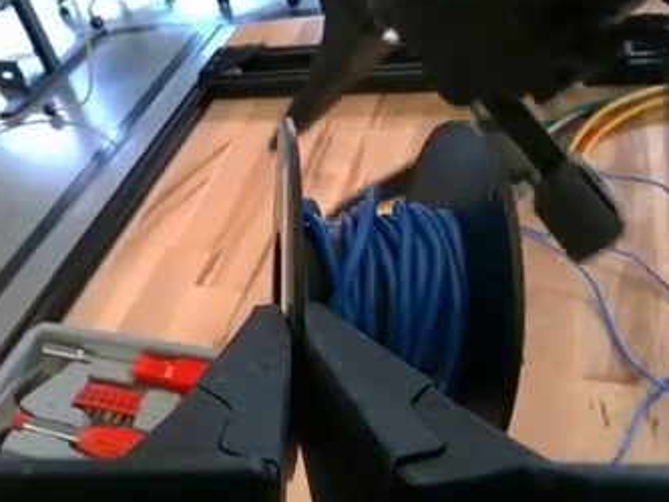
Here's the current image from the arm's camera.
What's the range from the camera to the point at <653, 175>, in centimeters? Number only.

51.9

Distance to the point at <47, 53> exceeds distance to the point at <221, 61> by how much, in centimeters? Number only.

215.7

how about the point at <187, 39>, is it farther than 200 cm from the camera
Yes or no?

Yes

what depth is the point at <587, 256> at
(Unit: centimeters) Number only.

25.4

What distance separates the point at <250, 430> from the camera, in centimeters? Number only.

6.4

